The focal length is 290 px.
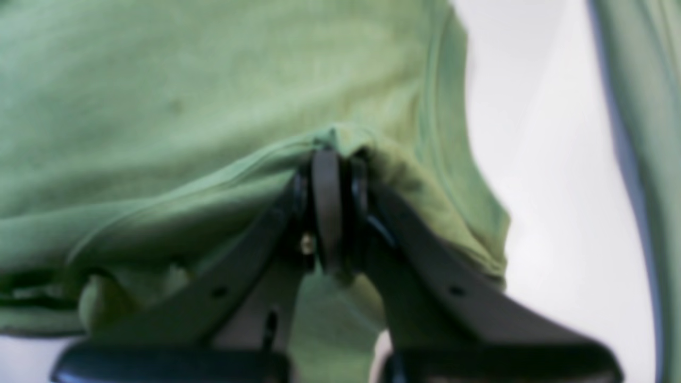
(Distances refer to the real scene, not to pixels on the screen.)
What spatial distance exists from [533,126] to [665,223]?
3.98 inches

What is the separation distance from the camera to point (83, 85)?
219 mm

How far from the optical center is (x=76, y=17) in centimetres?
22.9

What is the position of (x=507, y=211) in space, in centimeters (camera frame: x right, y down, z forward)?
(10.8, 1.3, 18.9)

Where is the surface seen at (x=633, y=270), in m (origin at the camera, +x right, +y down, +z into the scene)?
(0.185, 0.050, 0.182)

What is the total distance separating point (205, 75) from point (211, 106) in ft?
0.085

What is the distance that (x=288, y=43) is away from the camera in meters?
0.221

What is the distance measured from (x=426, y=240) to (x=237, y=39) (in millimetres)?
222

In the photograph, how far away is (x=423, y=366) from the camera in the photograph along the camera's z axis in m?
0.037

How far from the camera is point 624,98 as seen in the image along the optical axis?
0.657 ft

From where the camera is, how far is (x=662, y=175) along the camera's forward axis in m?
0.187

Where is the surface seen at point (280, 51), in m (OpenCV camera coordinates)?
(-0.047, -0.106, 0.220)

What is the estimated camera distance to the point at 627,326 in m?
0.176

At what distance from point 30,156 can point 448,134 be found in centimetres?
30.1

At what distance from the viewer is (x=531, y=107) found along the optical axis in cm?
20.3

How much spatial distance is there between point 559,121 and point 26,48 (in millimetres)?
407

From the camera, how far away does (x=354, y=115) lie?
0.679 ft
